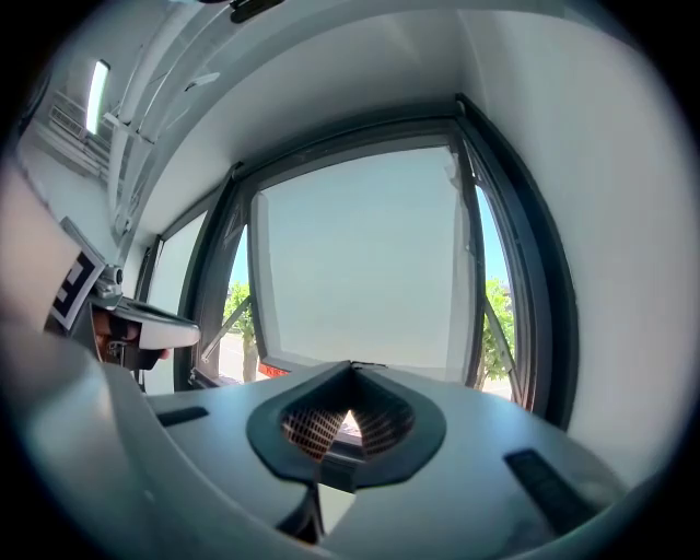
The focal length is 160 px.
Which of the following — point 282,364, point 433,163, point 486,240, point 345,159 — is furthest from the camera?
point 282,364

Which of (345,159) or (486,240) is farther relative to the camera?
(345,159)

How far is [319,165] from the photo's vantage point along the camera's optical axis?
0.518 meters

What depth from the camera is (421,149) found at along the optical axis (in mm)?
425

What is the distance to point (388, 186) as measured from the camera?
469 millimetres

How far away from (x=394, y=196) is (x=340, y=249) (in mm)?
236

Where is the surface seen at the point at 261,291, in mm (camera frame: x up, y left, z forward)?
(-67, 367, 642)

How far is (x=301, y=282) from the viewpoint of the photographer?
57.9 centimetres

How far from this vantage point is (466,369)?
0.387m

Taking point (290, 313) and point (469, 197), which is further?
point (290, 313)

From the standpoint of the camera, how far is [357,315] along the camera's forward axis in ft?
1.691

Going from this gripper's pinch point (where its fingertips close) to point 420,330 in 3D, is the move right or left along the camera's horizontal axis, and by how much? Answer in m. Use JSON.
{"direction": "right", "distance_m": 0.215}

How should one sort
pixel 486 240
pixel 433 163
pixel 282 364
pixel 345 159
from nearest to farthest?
pixel 486 240, pixel 433 163, pixel 345 159, pixel 282 364

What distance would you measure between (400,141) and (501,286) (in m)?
0.499

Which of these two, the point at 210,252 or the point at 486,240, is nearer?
the point at 486,240

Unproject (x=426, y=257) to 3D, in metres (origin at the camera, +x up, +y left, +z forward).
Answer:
(0.051, -0.215, 0.441)

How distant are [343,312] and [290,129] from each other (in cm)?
69.7

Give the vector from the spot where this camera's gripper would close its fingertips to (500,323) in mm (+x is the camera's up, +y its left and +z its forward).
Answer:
(-59, -362, 195)

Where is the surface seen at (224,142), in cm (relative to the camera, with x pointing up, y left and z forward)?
(56.0, 52.6, 48.1)

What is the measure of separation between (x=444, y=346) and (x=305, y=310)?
0.471 m

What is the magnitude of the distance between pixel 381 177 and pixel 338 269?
1.071 feet

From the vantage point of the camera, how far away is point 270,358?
634mm

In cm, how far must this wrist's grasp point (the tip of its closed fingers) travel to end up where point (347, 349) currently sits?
46.7

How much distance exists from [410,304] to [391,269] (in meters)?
0.118

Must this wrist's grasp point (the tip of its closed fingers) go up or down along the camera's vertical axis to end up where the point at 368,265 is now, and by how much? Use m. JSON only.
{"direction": "up", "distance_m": 0.085}

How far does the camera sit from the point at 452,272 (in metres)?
0.415

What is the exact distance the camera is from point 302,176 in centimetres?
56.8
